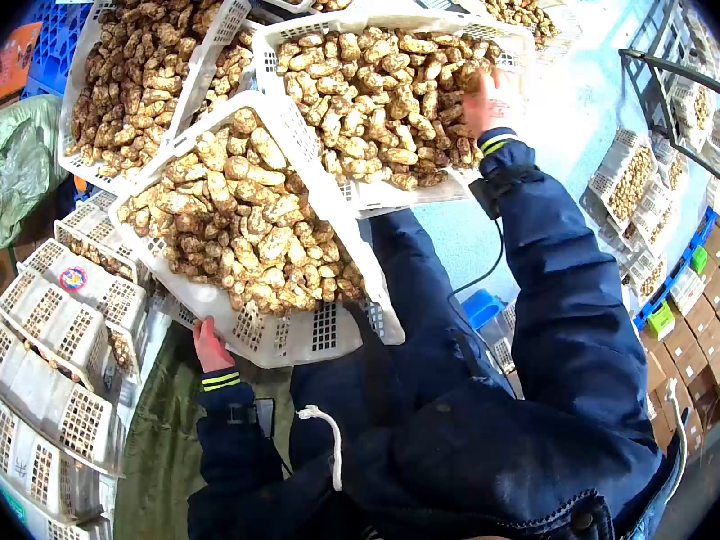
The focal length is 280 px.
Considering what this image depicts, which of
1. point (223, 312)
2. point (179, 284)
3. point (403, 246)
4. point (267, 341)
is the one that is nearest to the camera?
point (179, 284)

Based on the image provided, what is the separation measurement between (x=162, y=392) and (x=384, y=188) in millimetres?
1253

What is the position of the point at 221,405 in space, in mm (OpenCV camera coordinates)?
(-218, 212, 357)

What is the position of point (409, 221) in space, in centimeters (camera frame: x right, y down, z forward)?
(14.8, -14.6, 82.1)

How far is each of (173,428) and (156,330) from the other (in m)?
0.52

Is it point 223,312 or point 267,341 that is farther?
point 267,341

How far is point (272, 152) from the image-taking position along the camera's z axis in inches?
10.22

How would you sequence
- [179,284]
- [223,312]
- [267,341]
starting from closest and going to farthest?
[179,284] < [223,312] < [267,341]

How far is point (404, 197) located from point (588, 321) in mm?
380

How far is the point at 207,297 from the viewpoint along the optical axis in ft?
1.60

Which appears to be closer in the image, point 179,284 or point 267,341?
point 179,284

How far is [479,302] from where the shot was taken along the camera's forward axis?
1411 millimetres

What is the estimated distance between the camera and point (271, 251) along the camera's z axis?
1.217ft

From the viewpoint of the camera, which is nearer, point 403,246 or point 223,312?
point 223,312

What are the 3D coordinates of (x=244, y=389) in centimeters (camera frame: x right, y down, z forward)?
(-18.8, 19.6, 39.5)

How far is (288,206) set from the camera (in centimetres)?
33.0

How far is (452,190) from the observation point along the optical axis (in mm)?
495

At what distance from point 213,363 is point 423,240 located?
23.75 inches

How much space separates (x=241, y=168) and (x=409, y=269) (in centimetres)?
48.5

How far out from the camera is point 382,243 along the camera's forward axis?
792 millimetres

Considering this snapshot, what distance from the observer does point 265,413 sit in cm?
38.7

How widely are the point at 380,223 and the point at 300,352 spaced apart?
482mm

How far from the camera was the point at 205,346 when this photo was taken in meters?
0.41
